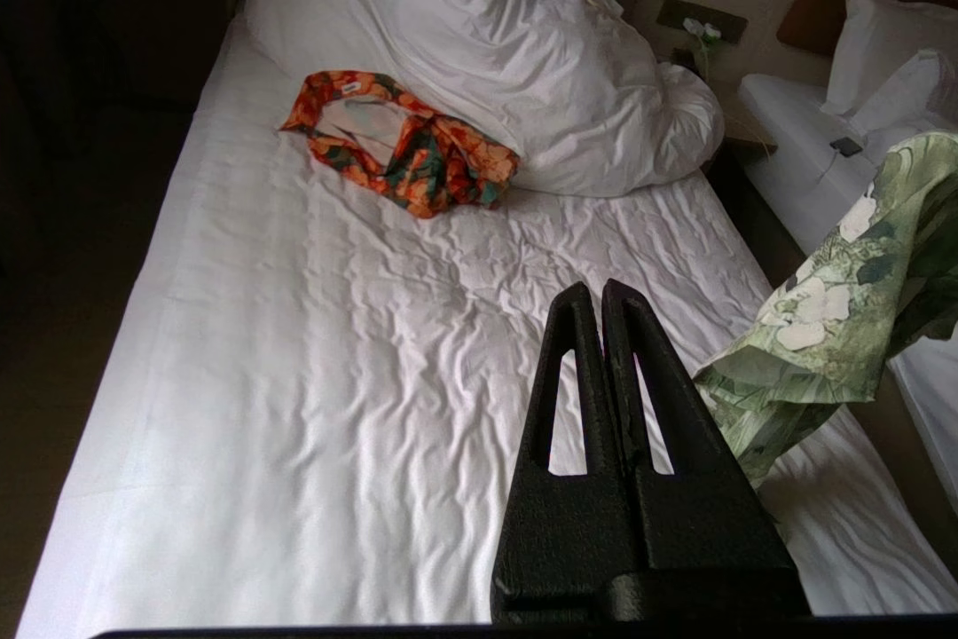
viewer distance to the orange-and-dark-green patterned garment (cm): 104.5
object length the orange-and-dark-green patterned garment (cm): 45.1
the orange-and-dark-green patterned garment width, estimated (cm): 19.7
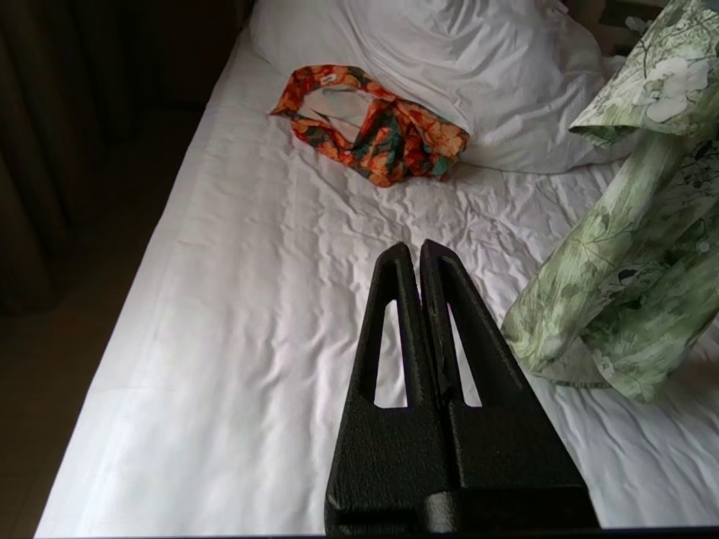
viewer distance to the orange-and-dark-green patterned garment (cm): 104.7
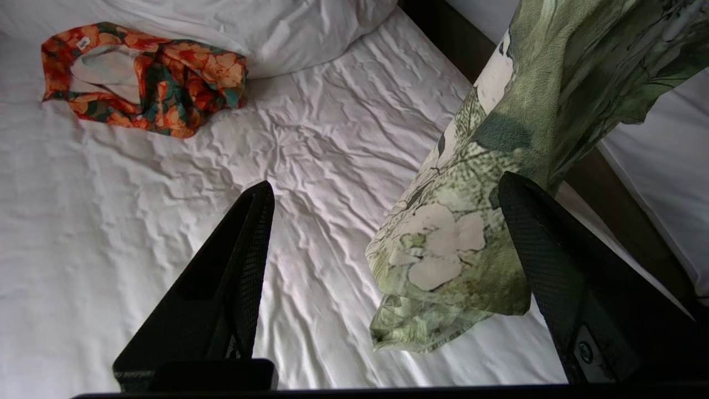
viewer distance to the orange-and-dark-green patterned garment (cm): 77.2
